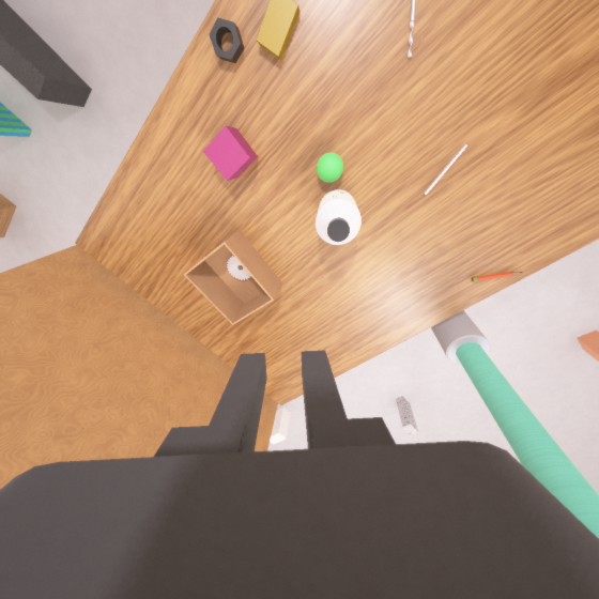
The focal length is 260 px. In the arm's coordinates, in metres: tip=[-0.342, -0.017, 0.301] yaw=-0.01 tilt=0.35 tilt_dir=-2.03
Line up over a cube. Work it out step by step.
Cube: pixel (230, 153)
Going straight down, the gripper lands at: (319, 213)
Offset right in the image ≈ -0.136 m
Offset up in the image ≈ 0.099 m
Image right, in the arm's axes = (cos(yaw), sin(yaw)) = (cos(-0.01), sin(-0.01)) = (1.000, -0.010)
Image up, in the arm's axes = (-sin(yaw), cos(yaw)) = (0.010, 1.000)
Move = offset right * image right + offset up * image up = -0.136 * (1.000, -0.010) + 0.099 * (0.010, 1.000) = (-0.135, 0.100) m
New position = tip + move = (-0.342, -0.017) + (-0.135, 0.100) = (-0.477, 0.083) m
Distance to move = sqrt((-0.135)^2 + 0.100^2) = 0.168 m
Lined up already (within 0.02 m)? 0.168 >= 0.02, so no
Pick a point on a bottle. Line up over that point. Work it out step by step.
Bottle: pixel (337, 217)
Going straight down, the gripper lands at: (319, 213)
Offset right in the image ≈ 0.031 m
Offset up in the image ≈ 0.021 m
Image right, in the arm's axes = (cos(yaw), sin(yaw)) = (cos(-0.01), sin(-0.01)) = (1.000, -0.010)
Image up, in the arm's axes = (-sin(yaw), cos(yaw)) = (0.010, 1.000)
Move = offset right * image right + offset up * image up = 0.031 * (1.000, -0.010) + 0.021 * (0.010, 1.000) = (0.031, 0.021) m
New position = tip + move = (-0.342, -0.017) + (0.031, 0.021) = (-0.311, 0.004) m
Distance to move = sqrt(0.031^2 + 0.021^2) = 0.037 m
Lined up already (within 0.02 m)? 0.037 >= 0.02, so no
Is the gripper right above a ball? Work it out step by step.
Ball: pixel (329, 167)
Going straight down, the gripper lands at: (319, 213)
Offset right in the image ≈ 0.017 m
Offset up in the image ≈ 0.077 m
Image right, in the arm's axes = (cos(yaw), sin(yaw)) = (cos(-0.01), sin(-0.01)) = (1.000, -0.010)
Image up, in the arm's axes = (-sin(yaw), cos(yaw)) = (0.010, 1.000)
Move = offset right * image right + offset up * image up = 0.017 * (1.000, -0.010) + 0.077 * (0.010, 1.000) = (0.018, 0.077) m
New position = tip + move = (-0.342, -0.017) + (0.018, 0.077) = (-0.324, 0.060) m
Distance to move = sqrt(0.018^2 + 0.077^2) = 0.079 m
Lined up (within 0.02 m)? 0.079 >= 0.02, so no
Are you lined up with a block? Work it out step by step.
Block: pixel (278, 26)
Going straight down, the gripper lands at: (319, 213)
Offset right in the image ≈ -0.058 m
Offset up in the image ≈ 0.243 m
Image right, in the arm's axes = (cos(yaw), sin(yaw)) = (cos(-0.01), sin(-0.01)) = (1.000, -0.010)
Image up, in the arm's axes = (-sin(yaw), cos(yaw)) = (0.010, 1.000)
Move = offset right * image right + offset up * image up = -0.058 * (1.000, -0.010) + 0.243 * (0.010, 1.000) = (-0.056, 0.244) m
New position = tip + move = (-0.342, -0.017) + (-0.056, 0.244) = (-0.398, 0.227) m
Distance to move = sqrt((-0.056)^2 + 0.244^2) = 0.250 m
Lined up (within 0.02 m)? 0.250 >= 0.02, so no
